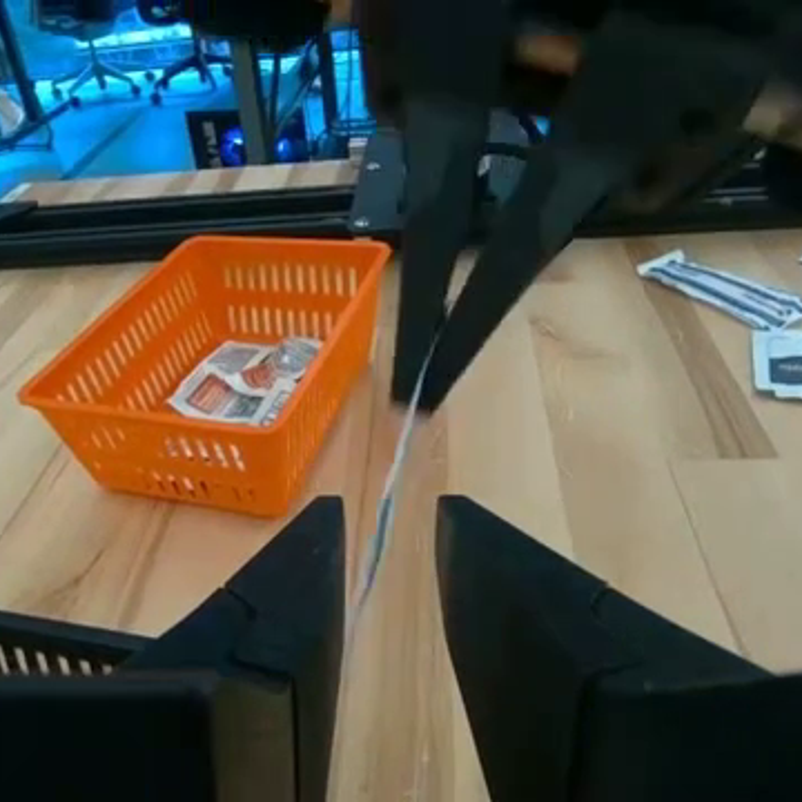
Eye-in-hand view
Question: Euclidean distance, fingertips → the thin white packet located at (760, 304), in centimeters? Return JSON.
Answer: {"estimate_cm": 36.2}

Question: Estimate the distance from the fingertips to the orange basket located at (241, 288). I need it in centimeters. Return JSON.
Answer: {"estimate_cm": 30.4}

